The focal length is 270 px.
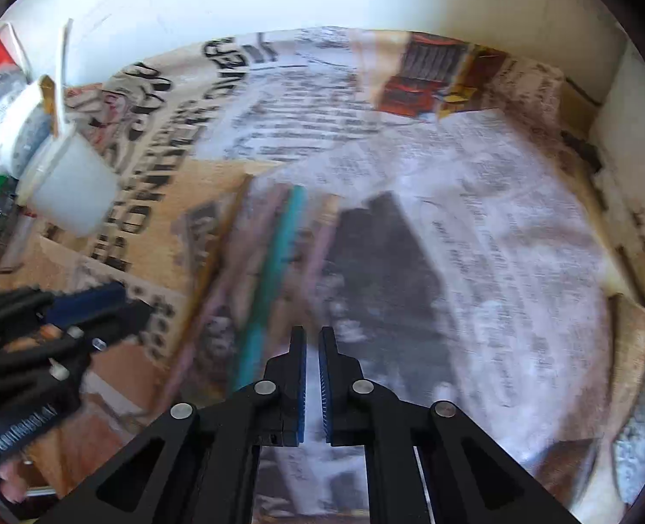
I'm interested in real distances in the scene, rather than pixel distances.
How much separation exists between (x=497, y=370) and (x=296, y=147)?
201mm

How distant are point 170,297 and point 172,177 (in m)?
0.112

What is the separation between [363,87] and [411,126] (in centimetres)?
7.2

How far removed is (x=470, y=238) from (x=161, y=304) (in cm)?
20.2

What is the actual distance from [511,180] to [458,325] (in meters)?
0.124

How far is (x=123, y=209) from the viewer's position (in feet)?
0.633

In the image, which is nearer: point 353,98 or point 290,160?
point 290,160

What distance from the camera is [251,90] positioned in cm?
23.5

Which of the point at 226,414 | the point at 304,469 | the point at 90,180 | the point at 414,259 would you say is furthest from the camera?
the point at 90,180

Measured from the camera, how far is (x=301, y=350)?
0.099m

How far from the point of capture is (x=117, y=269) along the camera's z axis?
0.548 feet

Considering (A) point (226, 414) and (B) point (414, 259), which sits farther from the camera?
(B) point (414, 259)

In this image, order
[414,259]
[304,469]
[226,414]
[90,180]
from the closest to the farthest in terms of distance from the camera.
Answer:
1. [226,414]
2. [304,469]
3. [414,259]
4. [90,180]

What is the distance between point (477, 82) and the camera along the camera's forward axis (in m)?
0.200

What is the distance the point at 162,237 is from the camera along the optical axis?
172 millimetres

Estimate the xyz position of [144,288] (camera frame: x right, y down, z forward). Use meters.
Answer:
(-0.126, 0.018, 0.157)

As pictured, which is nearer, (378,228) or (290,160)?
(378,228)

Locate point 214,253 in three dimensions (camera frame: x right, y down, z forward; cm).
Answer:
(-6.9, -0.6, 16.0)

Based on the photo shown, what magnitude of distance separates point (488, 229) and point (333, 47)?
23.1 centimetres

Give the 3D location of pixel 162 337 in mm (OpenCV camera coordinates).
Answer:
(-102, 48, 142)

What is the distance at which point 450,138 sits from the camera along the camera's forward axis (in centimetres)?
17.9

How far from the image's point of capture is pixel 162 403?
12.5 cm

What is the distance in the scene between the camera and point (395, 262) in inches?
5.66
